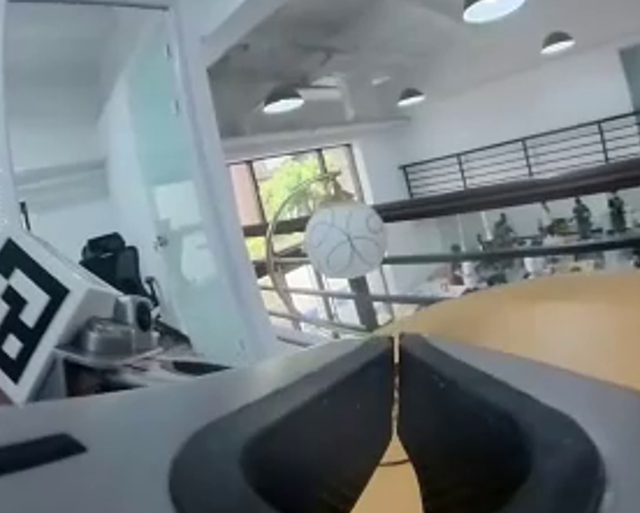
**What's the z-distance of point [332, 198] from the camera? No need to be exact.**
0.56 m.

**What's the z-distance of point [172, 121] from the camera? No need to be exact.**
1.96 m.

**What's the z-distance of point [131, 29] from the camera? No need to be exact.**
1.79 m.

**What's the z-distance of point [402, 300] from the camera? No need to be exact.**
1.57 m.

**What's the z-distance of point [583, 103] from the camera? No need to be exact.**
4.23 m.

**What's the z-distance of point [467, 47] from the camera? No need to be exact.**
4.77 m.

